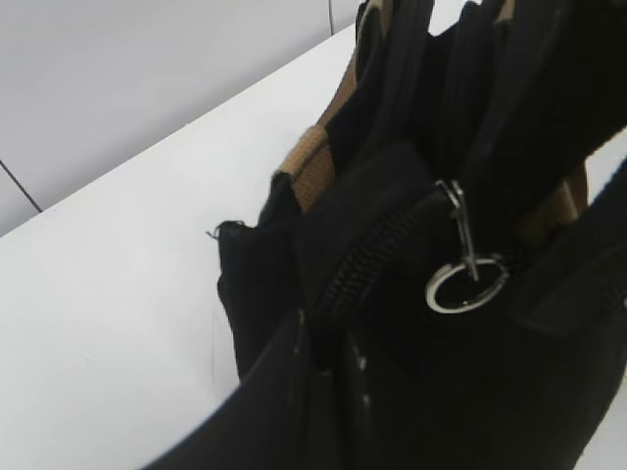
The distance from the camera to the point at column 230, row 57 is 50.5 centimetres.
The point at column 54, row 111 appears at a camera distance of 41.8 centimetres.
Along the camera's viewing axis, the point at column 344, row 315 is 10.1 centimetres out.
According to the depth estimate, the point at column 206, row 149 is 41.9 centimetres from the camera.
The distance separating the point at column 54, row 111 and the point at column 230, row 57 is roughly 17.9 centimetres.
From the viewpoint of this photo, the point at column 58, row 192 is 44.3 centimetres away.
